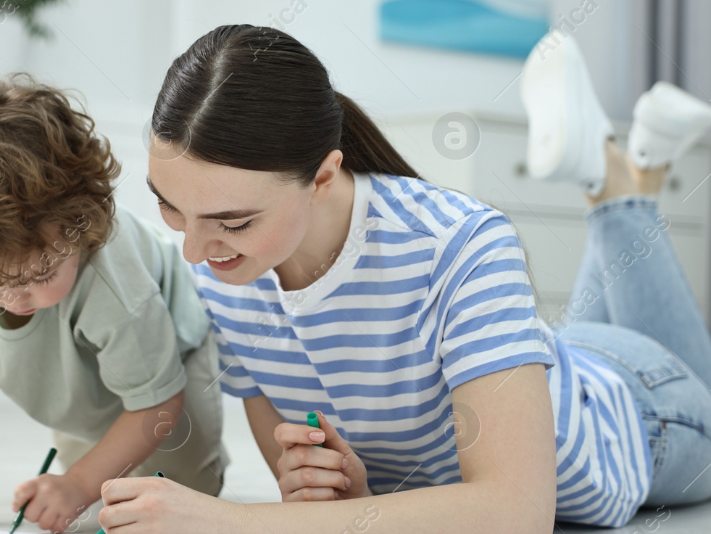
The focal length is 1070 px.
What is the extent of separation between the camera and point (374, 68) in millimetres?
3252

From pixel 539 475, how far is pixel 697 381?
0.62 m

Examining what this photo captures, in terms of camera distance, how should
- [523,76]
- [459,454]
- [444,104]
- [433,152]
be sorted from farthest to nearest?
[444,104]
[433,152]
[523,76]
[459,454]

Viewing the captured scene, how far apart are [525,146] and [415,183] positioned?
179cm

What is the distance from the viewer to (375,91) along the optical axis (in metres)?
3.23

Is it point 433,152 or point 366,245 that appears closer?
point 366,245

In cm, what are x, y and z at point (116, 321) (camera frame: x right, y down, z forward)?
(-26, 6, 113)

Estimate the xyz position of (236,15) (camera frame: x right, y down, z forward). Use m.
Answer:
(-0.36, -0.76, 3.26)

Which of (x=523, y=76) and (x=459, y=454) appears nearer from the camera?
(x=459, y=454)

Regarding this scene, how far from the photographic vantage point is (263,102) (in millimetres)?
891

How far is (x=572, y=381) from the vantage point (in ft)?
3.75

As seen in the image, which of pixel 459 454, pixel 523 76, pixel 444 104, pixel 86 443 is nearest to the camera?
pixel 459 454

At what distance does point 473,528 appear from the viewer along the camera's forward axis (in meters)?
0.88

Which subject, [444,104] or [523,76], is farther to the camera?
[444,104]

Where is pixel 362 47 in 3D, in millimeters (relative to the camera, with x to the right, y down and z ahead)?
(21, -655, 3222)

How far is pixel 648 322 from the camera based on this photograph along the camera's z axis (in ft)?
5.18

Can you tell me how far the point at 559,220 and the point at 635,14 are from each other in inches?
40.3

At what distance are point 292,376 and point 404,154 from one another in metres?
1.75

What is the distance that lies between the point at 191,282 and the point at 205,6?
86.5 inches

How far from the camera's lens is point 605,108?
12.0 ft

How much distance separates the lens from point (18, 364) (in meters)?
1.19

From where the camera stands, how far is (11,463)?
183 cm

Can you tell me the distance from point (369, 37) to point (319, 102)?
236 cm
